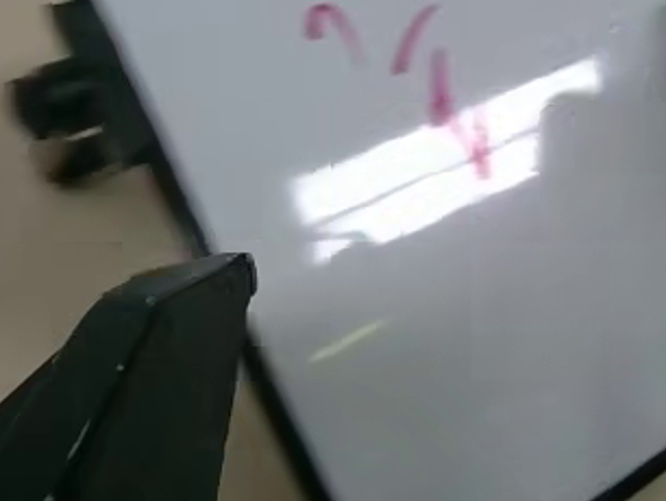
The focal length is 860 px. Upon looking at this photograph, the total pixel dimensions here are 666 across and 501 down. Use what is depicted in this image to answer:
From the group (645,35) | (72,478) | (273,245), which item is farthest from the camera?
(645,35)

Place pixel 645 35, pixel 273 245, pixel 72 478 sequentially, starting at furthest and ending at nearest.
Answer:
pixel 645 35 → pixel 273 245 → pixel 72 478

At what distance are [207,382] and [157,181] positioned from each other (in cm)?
8.5

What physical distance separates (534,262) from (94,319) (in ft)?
0.410

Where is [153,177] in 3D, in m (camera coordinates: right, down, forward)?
(-0.034, -0.014, 0.171)

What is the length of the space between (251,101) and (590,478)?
0.106 m

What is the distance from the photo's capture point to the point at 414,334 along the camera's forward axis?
176mm

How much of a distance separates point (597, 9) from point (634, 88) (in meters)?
0.022

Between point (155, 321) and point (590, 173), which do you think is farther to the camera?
point (590, 173)

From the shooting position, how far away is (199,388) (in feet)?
0.292

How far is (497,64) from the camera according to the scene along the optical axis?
0.634ft

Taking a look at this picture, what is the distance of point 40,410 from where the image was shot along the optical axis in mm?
70

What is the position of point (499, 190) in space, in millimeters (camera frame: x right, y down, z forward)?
(37, -13, 187)

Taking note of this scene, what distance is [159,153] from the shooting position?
0.172 m

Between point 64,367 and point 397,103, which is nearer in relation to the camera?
point 64,367

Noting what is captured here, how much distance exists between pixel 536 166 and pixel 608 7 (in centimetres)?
4.9

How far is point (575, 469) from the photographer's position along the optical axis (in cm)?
17.9

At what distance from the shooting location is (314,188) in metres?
0.177

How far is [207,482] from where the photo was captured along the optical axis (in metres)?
0.092

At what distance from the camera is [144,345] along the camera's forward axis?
7.6 cm

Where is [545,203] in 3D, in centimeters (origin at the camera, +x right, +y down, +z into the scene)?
(4.8, -1.0, 18.9)

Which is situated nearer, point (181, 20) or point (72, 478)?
point (72, 478)
